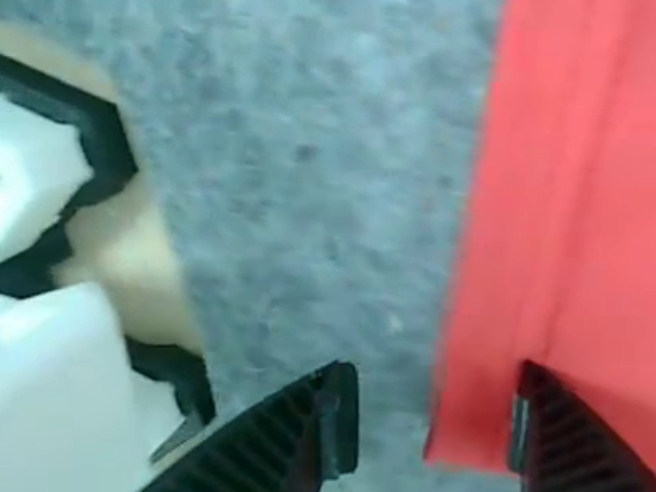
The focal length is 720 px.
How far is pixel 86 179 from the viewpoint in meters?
0.139

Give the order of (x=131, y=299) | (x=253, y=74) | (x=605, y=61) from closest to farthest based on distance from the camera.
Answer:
(x=605, y=61) < (x=253, y=74) < (x=131, y=299)

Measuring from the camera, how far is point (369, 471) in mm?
145

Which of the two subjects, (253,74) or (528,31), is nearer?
(528,31)

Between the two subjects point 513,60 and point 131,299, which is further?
point 131,299

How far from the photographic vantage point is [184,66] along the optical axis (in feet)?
0.409

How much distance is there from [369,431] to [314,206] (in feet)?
0.153

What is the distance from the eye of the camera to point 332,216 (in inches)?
4.91

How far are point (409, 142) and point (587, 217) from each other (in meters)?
0.030

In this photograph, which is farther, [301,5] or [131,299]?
[131,299]

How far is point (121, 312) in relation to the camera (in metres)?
0.159

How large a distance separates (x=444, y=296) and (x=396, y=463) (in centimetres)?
4.0

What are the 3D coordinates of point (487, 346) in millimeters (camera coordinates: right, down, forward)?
(27, 17, 122)

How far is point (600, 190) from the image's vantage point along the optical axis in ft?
0.342

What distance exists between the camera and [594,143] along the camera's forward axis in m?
0.102

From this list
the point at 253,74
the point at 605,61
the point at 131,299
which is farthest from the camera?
the point at 131,299

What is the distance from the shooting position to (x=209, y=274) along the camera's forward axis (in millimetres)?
140

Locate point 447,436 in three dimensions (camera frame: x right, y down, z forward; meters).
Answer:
(0.022, 0.035, 0.132)

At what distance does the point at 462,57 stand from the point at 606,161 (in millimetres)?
26

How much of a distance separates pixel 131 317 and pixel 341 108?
0.232 ft

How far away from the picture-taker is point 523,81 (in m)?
0.102

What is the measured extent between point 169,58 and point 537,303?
0.073 metres

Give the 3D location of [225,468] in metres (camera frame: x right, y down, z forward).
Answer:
(-0.014, 0.030, 0.100)
